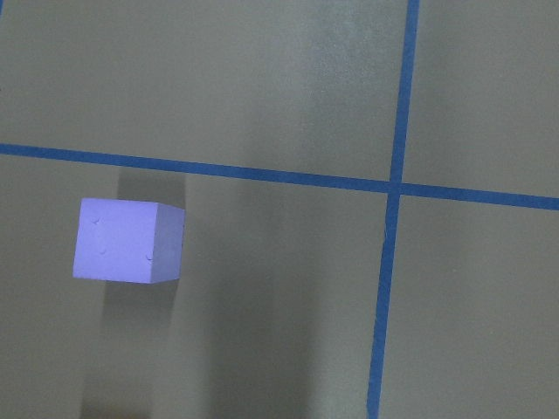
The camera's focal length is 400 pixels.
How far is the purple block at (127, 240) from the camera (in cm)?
31.9
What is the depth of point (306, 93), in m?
0.36
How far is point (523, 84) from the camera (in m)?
0.34
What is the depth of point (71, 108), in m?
0.39
